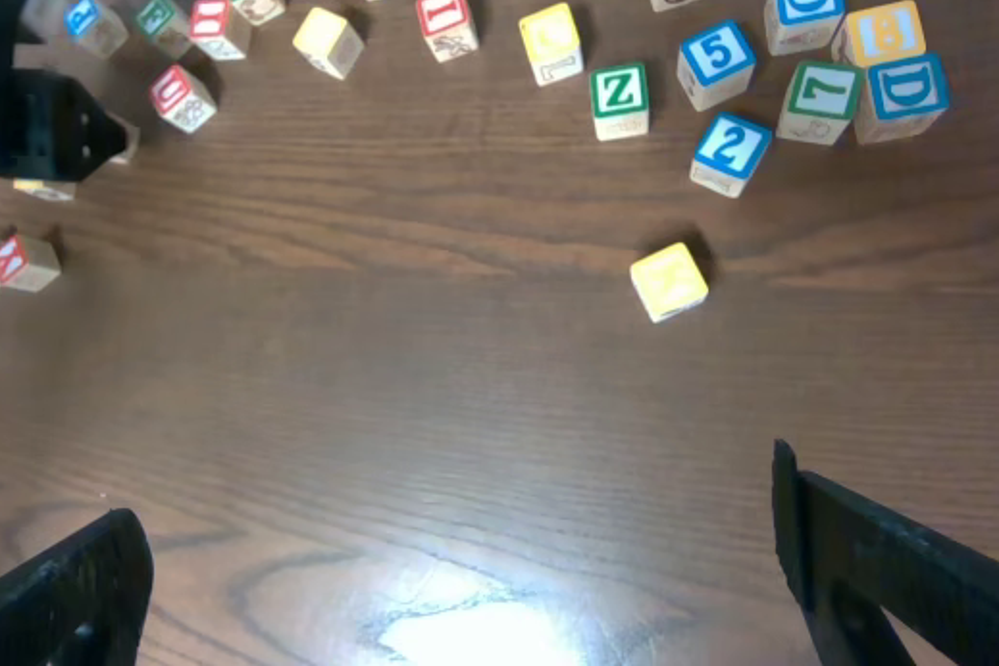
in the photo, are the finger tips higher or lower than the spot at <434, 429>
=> lower
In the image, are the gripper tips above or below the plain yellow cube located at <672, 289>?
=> below
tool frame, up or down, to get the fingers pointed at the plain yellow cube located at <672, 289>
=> down
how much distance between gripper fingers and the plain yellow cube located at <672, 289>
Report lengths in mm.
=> 262
